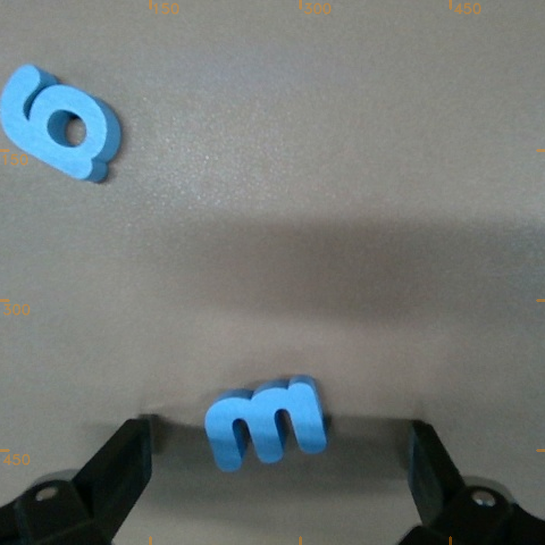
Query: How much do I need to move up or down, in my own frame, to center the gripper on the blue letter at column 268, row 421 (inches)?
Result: Offset is 0.7 inches up.
